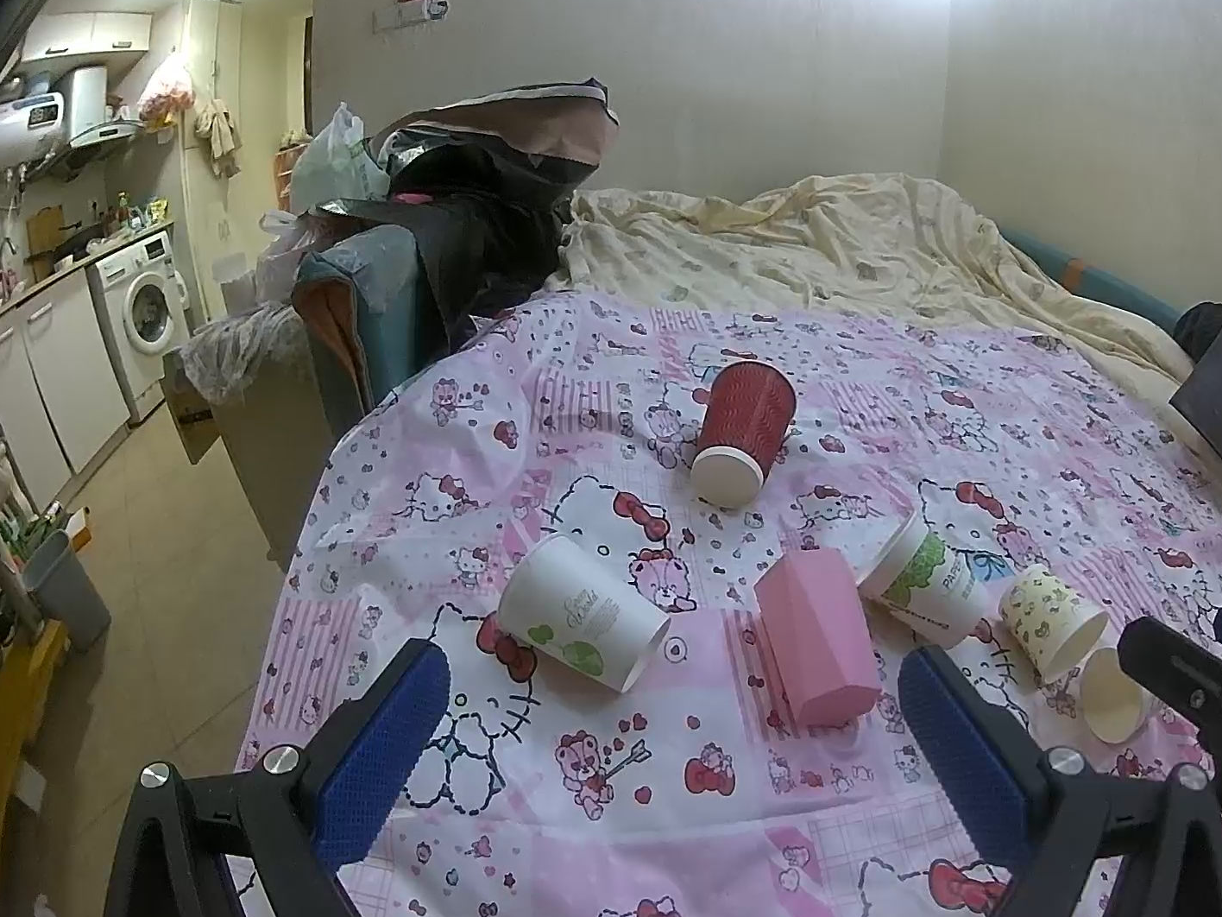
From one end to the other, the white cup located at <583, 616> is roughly 8.6 cm.
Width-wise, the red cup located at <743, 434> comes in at 7.2 cm.
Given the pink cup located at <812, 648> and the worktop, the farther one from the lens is the pink cup.
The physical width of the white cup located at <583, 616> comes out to 6.0 cm.
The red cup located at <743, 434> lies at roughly 43.4 cm from the camera.
